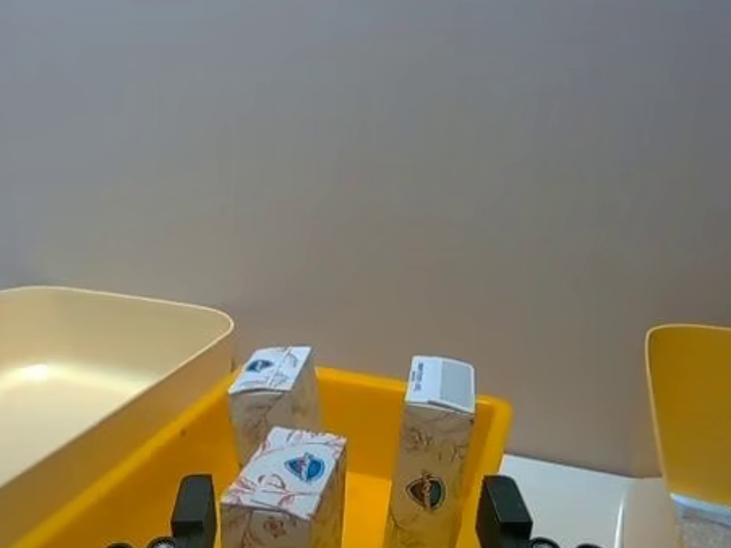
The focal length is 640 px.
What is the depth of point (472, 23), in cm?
37.7
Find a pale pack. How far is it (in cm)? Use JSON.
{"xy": [271, 393], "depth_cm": 32.2}
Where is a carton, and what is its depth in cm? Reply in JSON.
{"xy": [423, 521], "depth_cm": 33.8}
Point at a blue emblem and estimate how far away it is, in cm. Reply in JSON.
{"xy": [308, 466], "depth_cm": 25.7}
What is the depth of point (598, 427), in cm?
44.0
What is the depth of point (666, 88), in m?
0.353
